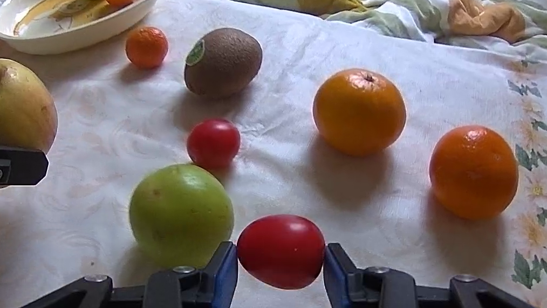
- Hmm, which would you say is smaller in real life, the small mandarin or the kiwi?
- The small mandarin.
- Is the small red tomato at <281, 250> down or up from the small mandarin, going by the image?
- Down.
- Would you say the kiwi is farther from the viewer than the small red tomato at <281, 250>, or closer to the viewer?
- Farther.
